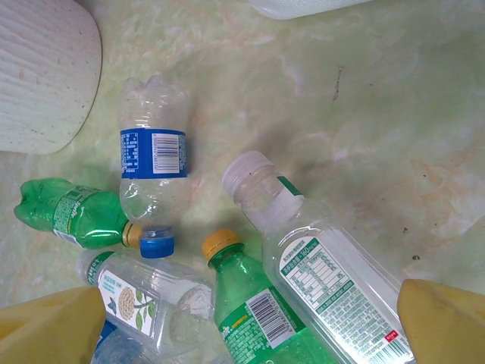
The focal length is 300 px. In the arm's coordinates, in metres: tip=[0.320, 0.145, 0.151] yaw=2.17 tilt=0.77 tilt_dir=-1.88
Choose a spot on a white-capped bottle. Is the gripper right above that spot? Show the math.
White-capped bottle: pixel (326, 277)
Spot straight below the gripper: (324, 267)
Gap right in the picture ≈ 0.000 m
Gap up in the picture ≈ -0.005 m
Picture right, in the arm's axes = (cos(yaw), sin(yaw)) = (cos(2.17), sin(2.17)) = (-0.564, 0.826)
Picture up, in the arm's axes = (-sin(yaw), cos(yaw)) = (-0.826, -0.564)
Move = gap right · picture right + gap up · picture up = 0.000 · (-0.564, 0.826) + (-0.005) · (-0.826, -0.564) = (0.004, 0.003) m
New position = tip + move = (0.320, 0.145) + (0.004, 0.003) = (0.324, 0.148) m
Distance to move = √(0.004² + 0.003²) = 0.005 m
Lined up (within 0.02 m)? 0.005 < 0.02, so yes
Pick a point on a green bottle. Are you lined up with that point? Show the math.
Green bottle: pixel (246, 307)
Spot straight below the gripper: (324, 267)
Gap right in the picture ≈ -0.052 m
Gap up in the picture ≈ -0.028 m
Picture right, in the arm's axes = (cos(yaw), sin(yaw)) = (cos(2.17), sin(2.17)) = (-0.564, 0.826)
Picture up, in the arm's axes = (-sin(yaw), cos(yaw)) = (-0.826, -0.564)
Move = gap right · picture right + gap up · picture up = -0.052 · (-0.564, 0.826) + (-0.028) · (-0.826, -0.564) = (0.052, -0.027) m
New position = tip + move = (0.320, 0.145) + (0.052, -0.027) = (0.372, 0.118) m
Distance to move = √(0.052² + (-0.027)²) = 0.059 m
Lined up (within 0.02 m)? 0.059 ≥ 0.02, so no
